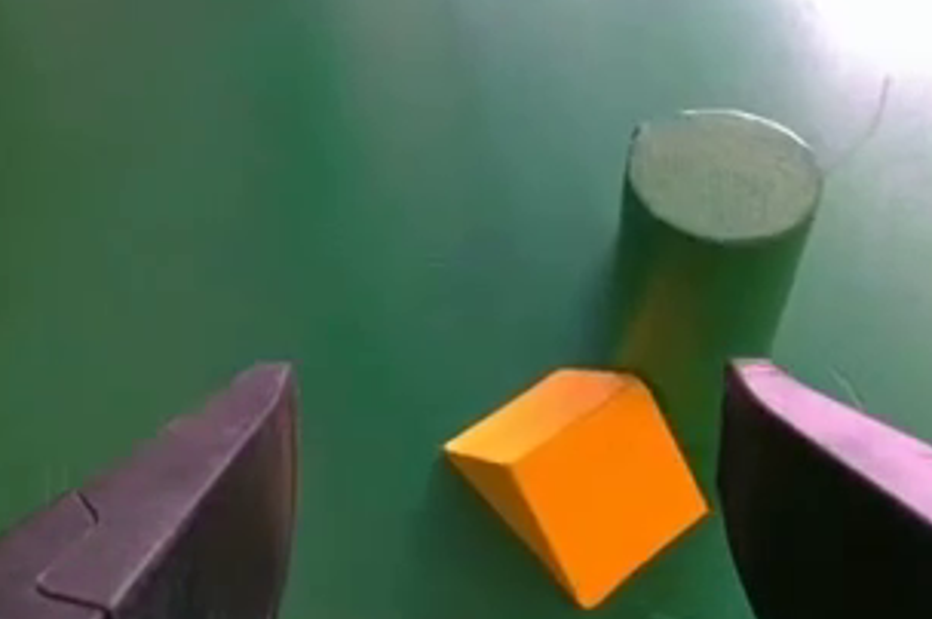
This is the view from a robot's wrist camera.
### After the wrist spins the camera half a turn around its viewing axis, where would the upright green cylinder at column 718, row 231 be relative to the yellow wedge at column 577, row 482: right or left?
A) left
B) right
A

### From the viewpoint of someone facing the lens, which side is the yellow wedge at column 577, row 482 on when compared to the upright green cylinder at column 718, row 231, right or left?
A) left
B) right
B

